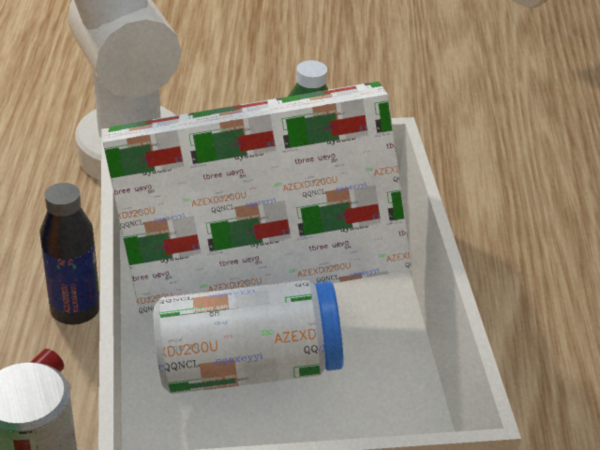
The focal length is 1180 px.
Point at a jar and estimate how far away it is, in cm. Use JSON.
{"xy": [247, 336], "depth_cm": 93.5}
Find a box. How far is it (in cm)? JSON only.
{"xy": [260, 194], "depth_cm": 100.5}
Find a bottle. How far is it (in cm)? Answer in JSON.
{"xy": [68, 257], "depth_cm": 103.3}
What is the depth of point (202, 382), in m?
0.95
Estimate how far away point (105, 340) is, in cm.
90.7
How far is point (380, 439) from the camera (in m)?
0.84
